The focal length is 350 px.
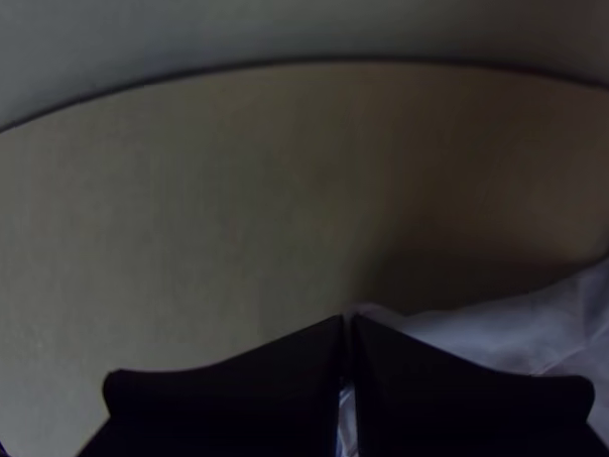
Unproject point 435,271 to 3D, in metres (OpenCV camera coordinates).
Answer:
(0.060, 0.020, 0.154)

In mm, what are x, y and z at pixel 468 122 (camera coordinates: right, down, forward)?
(88, -59, 169)

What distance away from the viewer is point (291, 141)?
172mm

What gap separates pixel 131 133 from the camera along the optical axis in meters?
0.181

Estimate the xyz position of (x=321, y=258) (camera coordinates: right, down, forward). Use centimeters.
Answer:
(0.8, 1.4, 15.9)

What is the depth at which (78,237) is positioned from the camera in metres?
0.172

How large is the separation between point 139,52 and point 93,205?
0.312 ft

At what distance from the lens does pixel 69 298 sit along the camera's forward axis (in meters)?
0.165

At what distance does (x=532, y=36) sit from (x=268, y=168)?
18.1cm

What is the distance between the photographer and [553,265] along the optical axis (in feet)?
0.492

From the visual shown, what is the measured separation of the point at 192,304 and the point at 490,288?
0.473 ft

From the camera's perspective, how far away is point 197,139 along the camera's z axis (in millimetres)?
176

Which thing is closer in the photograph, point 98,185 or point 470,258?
point 470,258

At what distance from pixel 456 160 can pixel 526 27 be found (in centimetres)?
10.3

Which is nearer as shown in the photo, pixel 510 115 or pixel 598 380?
pixel 598 380

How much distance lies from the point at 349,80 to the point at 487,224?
0.348 feet

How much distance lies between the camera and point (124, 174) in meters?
0.176

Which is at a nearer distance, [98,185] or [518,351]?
[518,351]

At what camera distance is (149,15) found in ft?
0.492

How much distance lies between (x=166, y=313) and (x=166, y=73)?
0.151 m

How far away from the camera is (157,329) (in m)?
0.158
